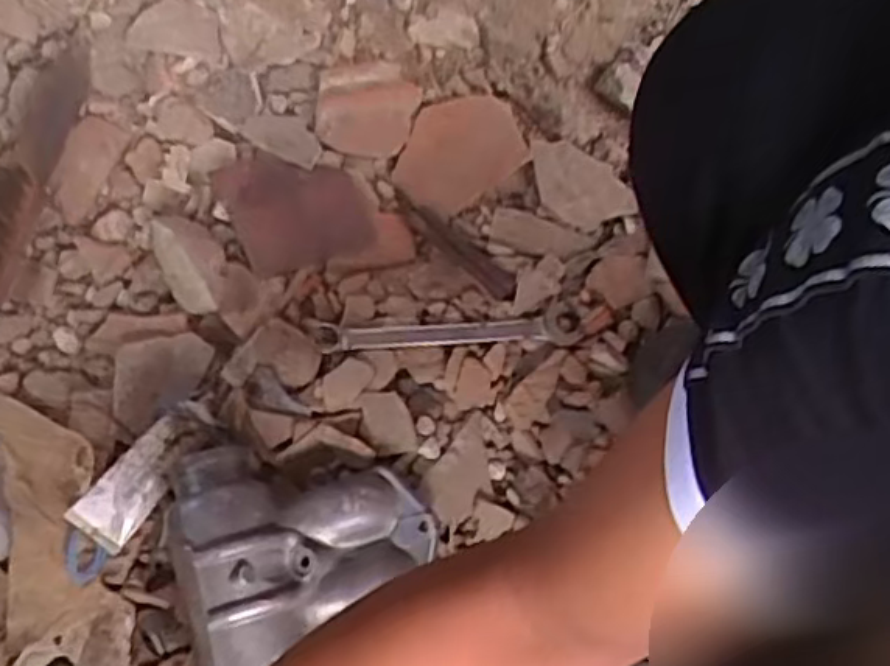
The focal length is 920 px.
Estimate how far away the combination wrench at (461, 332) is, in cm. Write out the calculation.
Opposite edges: (313, 336), (581, 332)
Actual span across the view ≈ 20.9 cm
Span in pixels = √((581 − 313)² + (336 − 332)²) = 268 px
Depth = focal length × actual span ÷ span in pixels = 920 × 20.9 ÷ 268 = 71.7 cm
